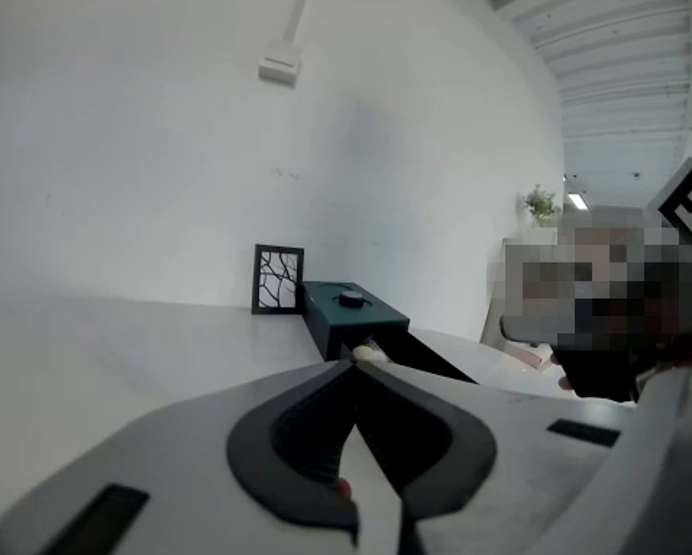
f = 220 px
Q: Along the viewing direction, how far away is the box at (352, 315)? No need to be exact.
A: 36 centimeters
Q: Along the viewing direction, how far away is point (327, 145)? No need to be exact.
A: 46 centimeters
Q: Along the viewing direction, how far away is point (440, 305)? No need to be exact.
A: 74 centimeters
Q: Along the viewing direction, how far away is point (497, 160)? No need to be exact.
A: 72 centimeters
Q: Along the viewing direction, how far away is point (513, 116)? No need to be exact.
A: 73 centimeters
